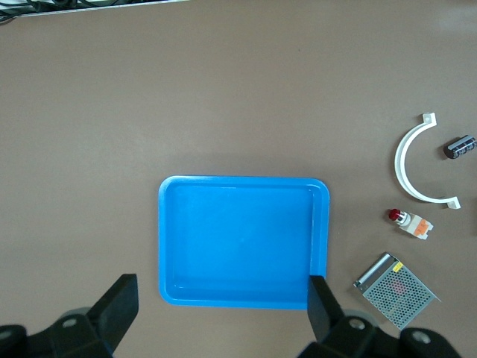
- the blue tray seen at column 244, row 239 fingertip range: 44 centimeters.
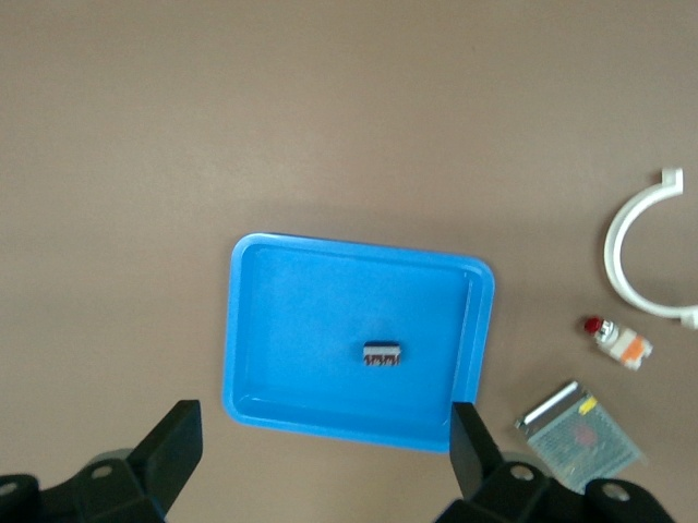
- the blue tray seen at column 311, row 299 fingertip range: 41 centimeters.
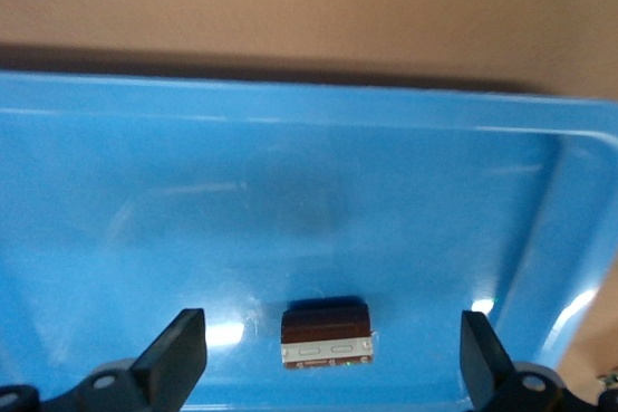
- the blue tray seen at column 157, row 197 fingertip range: 10 centimeters.
